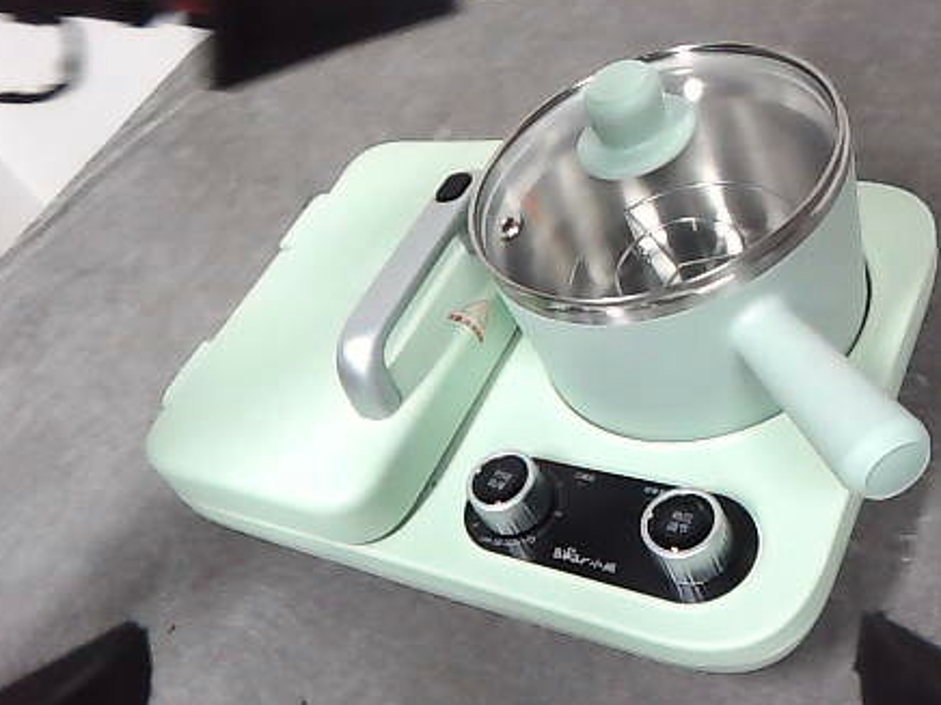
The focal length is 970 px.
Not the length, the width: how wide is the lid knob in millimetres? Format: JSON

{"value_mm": 42}

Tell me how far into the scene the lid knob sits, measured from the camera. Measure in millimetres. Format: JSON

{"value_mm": 374}

